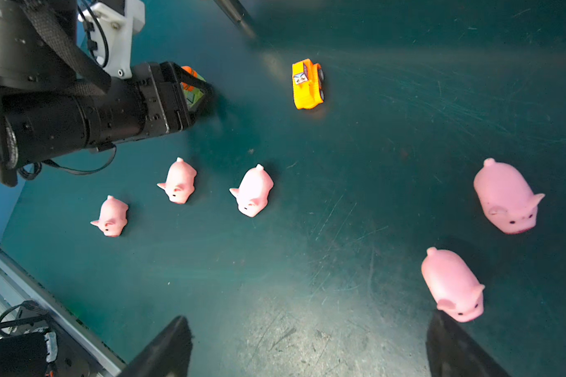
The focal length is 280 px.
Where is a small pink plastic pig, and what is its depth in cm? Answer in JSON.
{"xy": [457, 290], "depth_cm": 18.8}
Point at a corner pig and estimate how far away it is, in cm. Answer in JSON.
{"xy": [110, 222], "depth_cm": 36.2}
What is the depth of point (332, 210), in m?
0.263
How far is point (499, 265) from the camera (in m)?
0.202
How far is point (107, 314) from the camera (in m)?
0.351
